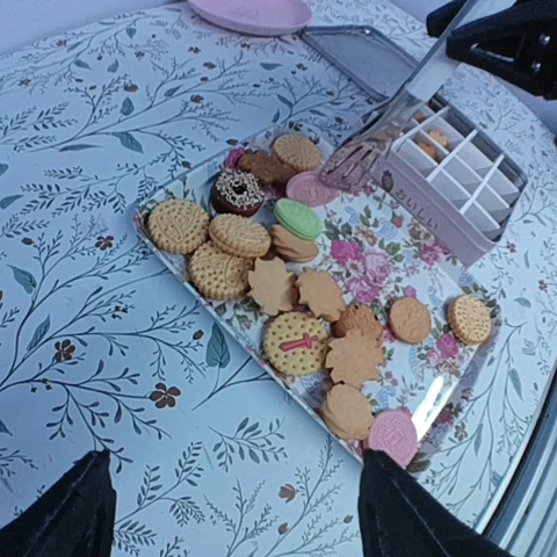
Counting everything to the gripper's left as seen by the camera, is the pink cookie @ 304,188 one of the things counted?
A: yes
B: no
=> B
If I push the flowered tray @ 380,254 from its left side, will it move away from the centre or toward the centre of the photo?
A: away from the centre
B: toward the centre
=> A
